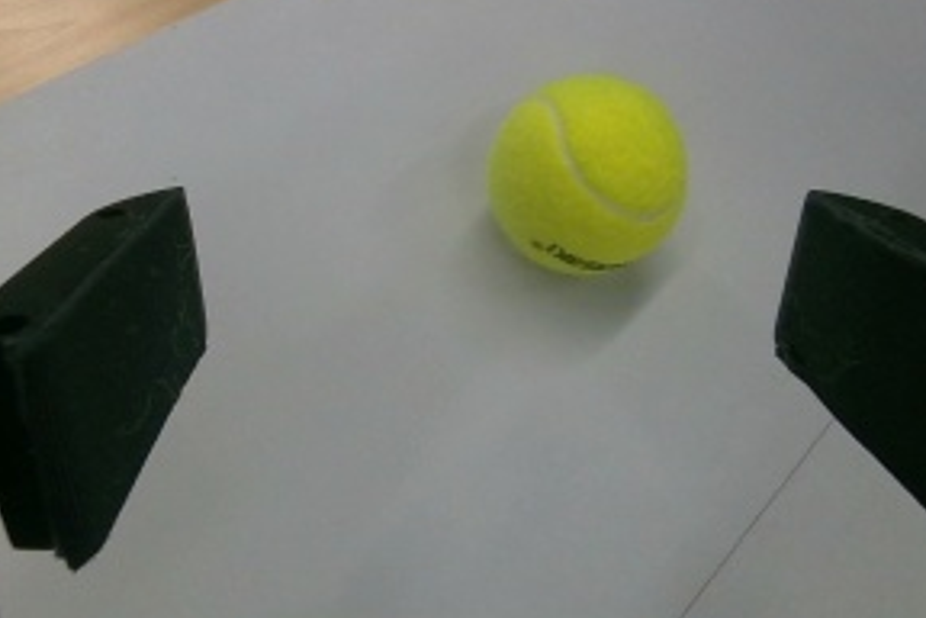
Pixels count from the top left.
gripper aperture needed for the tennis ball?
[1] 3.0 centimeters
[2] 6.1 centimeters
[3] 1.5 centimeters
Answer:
[2] 6.1 centimeters
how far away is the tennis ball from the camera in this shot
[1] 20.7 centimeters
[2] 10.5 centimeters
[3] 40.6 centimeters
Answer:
[1] 20.7 centimeters
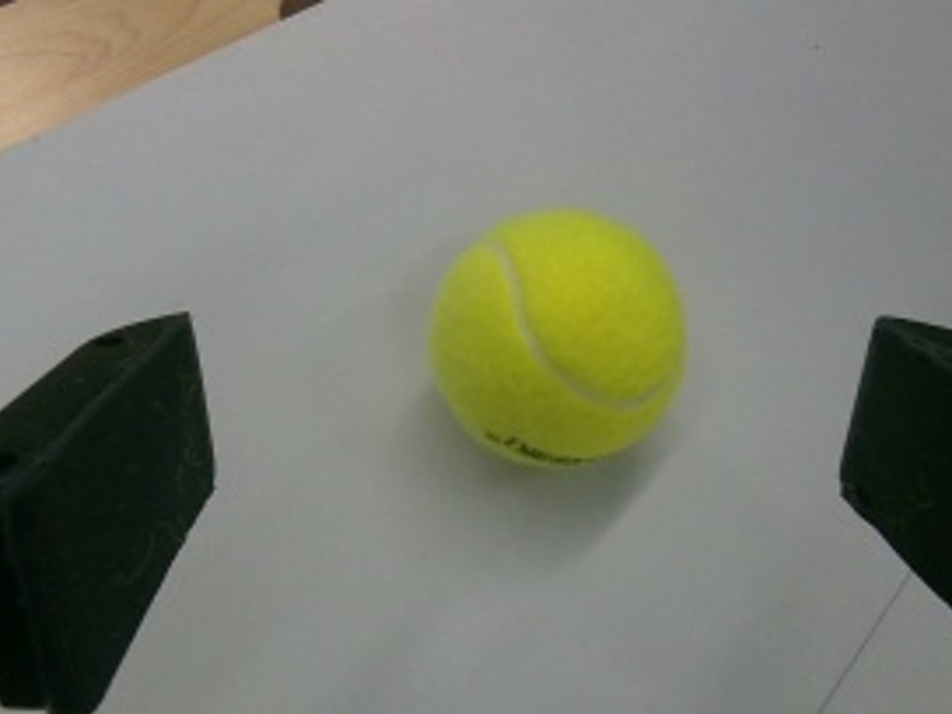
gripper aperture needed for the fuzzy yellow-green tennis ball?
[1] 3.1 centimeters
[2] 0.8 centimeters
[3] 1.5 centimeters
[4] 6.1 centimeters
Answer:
[4] 6.1 centimeters
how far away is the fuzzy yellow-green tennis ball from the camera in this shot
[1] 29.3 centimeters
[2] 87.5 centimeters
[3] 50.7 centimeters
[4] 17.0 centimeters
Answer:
[4] 17.0 centimeters
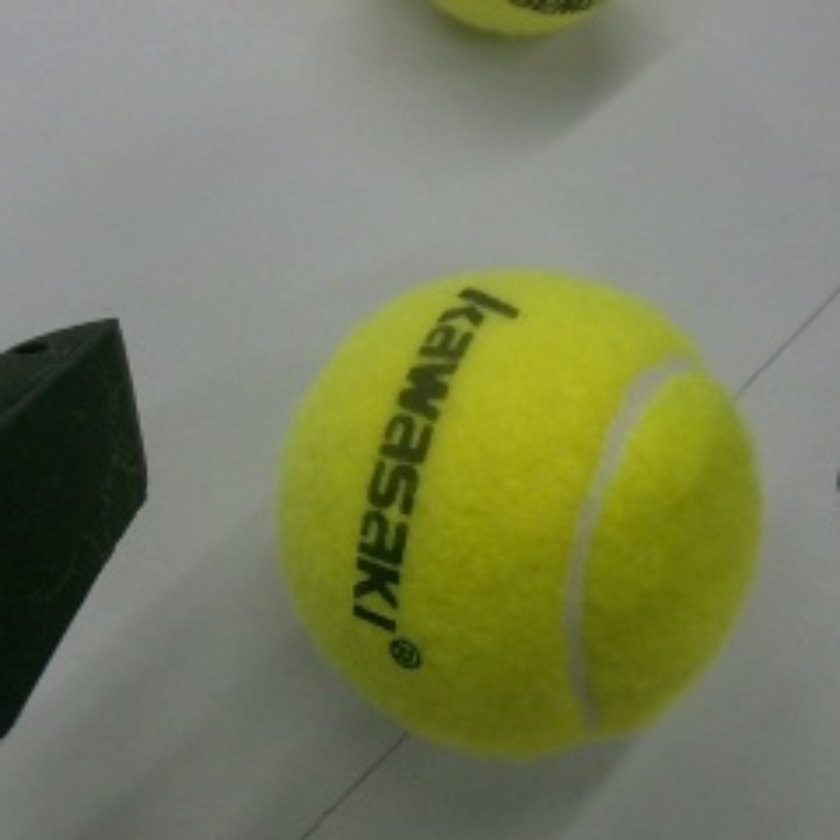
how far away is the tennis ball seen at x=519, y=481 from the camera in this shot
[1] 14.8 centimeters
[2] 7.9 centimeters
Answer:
[2] 7.9 centimeters
